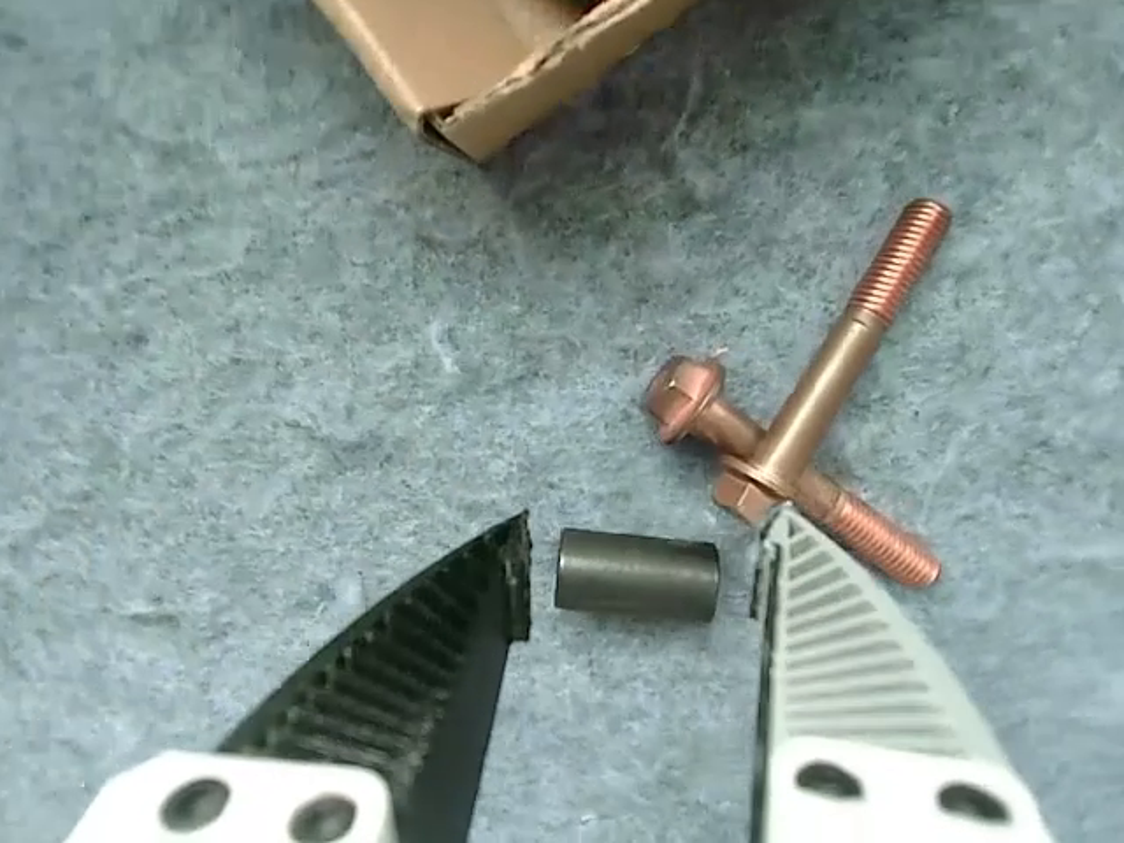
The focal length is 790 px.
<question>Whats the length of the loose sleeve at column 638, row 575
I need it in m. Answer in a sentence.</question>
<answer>The object referred to as the loose sleeve at column 638, row 575 is roughly 0.034 metres long.</answer>
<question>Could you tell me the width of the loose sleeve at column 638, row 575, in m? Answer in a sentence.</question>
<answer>A gripper closing on the loose sleeve at column 638, row 575 needs an opening of about 0.017 metres.</answer>
